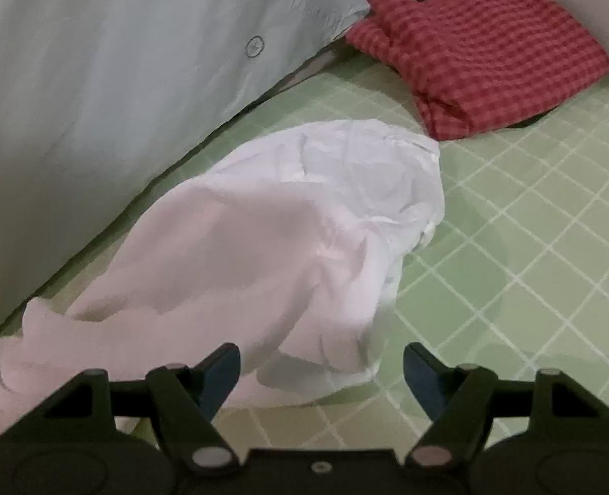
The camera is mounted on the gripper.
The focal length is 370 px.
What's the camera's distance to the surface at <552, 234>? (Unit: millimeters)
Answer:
Roughly 213 mm from the viewpoint.
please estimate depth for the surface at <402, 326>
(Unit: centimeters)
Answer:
It's 20.9 cm away.
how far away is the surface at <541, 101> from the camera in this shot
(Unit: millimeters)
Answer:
280 mm or so.
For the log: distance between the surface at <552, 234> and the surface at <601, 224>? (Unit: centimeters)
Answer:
About 4.4 cm, straight-line.
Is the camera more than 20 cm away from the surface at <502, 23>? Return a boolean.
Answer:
true
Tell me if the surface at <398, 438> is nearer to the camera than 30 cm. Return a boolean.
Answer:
true
